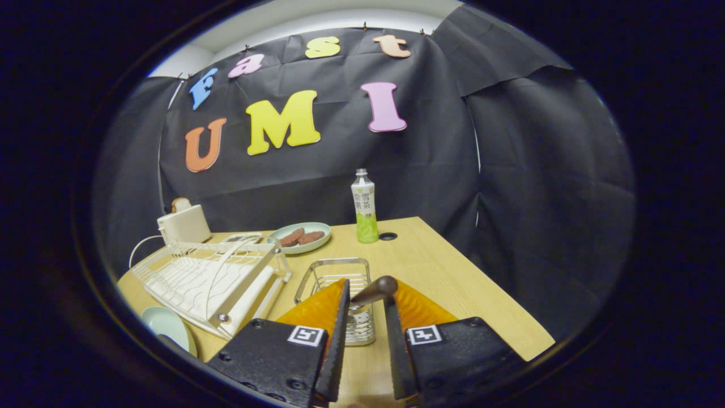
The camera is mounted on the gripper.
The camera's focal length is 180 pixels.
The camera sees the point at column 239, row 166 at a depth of 67 cm.
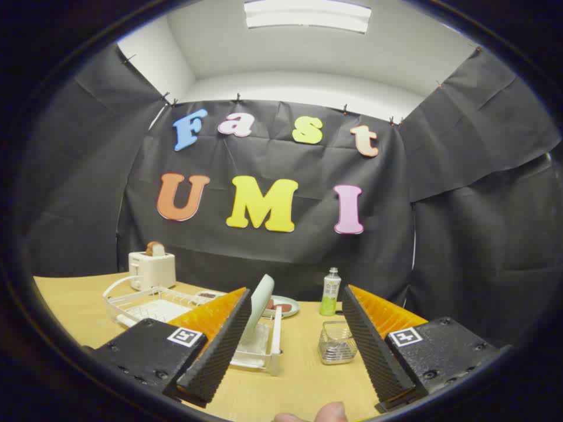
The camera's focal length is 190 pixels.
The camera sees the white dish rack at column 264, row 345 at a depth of 32 cm.
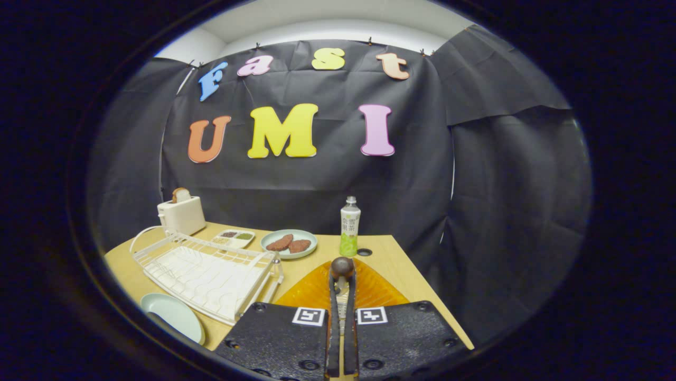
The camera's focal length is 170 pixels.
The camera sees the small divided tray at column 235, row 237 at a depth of 54 cm.
